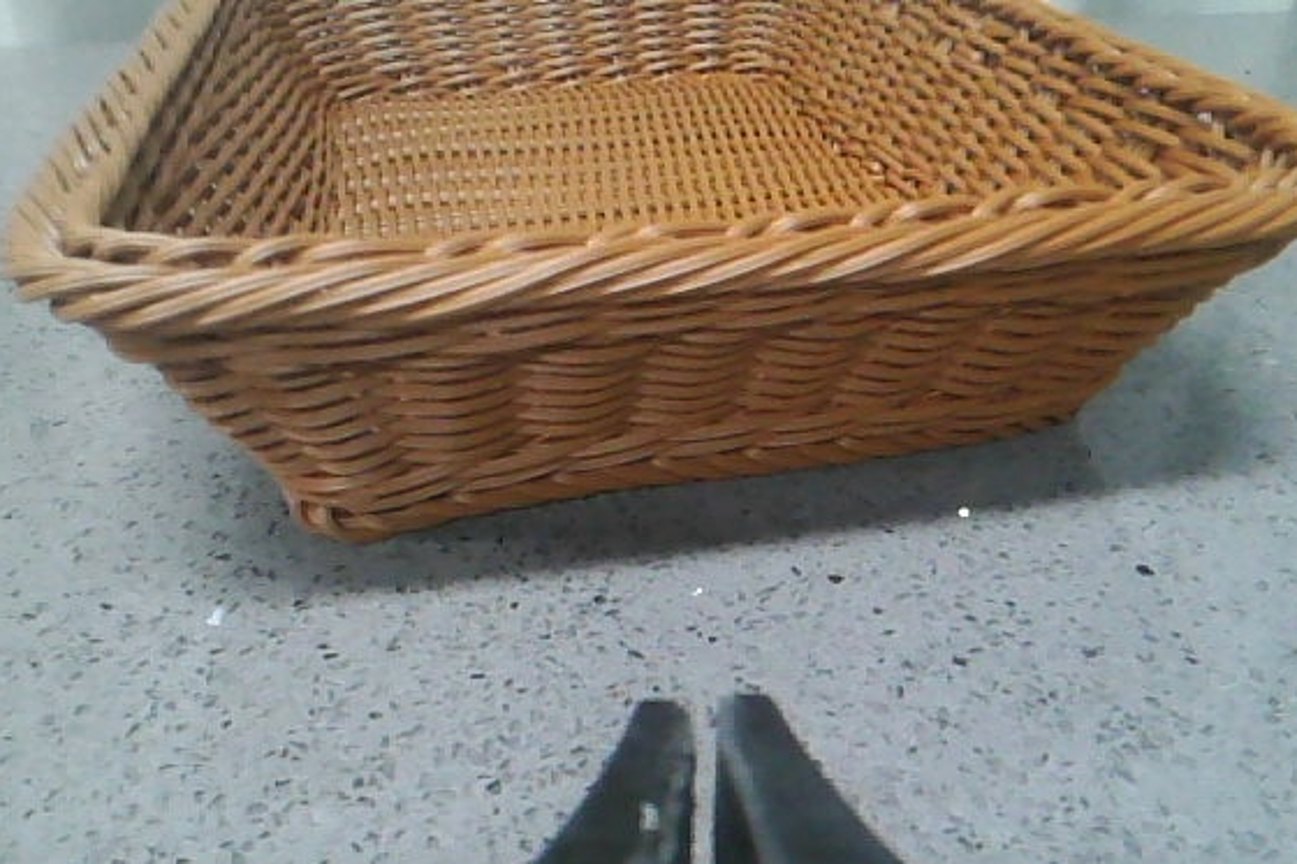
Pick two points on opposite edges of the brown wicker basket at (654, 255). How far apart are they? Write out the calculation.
True size ≈ 20.7 cm
Opposite edges: (8, 271), (1251, 271)
Apparent size = 1251 − 8 = 1243 px
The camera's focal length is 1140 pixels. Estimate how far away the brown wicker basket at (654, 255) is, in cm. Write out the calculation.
Distance = focal length × true size ÷ apparent size = 1140 × 20.7 ÷ 1243 = 19.0 cm
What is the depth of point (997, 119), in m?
0.315
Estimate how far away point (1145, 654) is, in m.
0.199
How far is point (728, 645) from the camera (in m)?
0.200
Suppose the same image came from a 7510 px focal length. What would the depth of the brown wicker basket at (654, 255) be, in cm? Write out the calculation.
Distance = focal length × true size ÷ apparent size = 7510 × 20.7 ÷ 1243 = 125.1 cm
